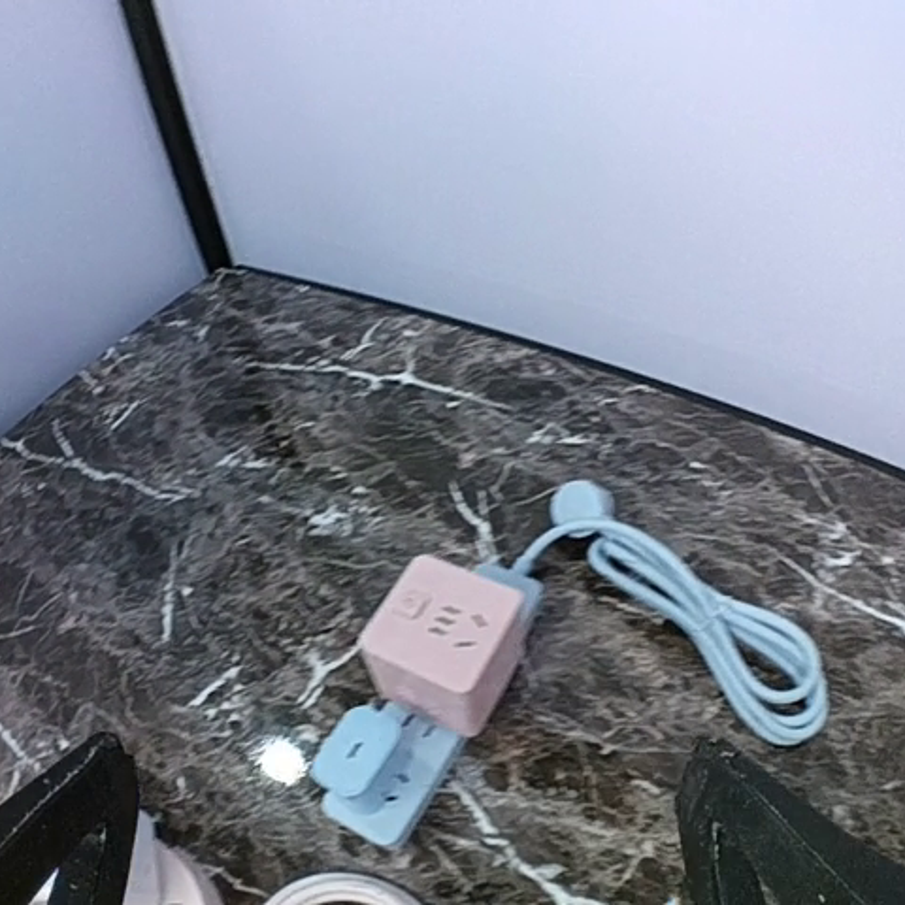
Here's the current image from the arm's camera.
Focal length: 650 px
(1) Is the blue plug at (361,740) further left than the gripper is? Yes or no?
Solution: Yes
(2) Is the blue power strip at (389,764) within a radius of 10 inches around the gripper fingertips? Yes or no?
Solution: Yes
(3) What is the depth value of the blue plug at (361,740)? Roughly is fine.
Solution: 11 inches
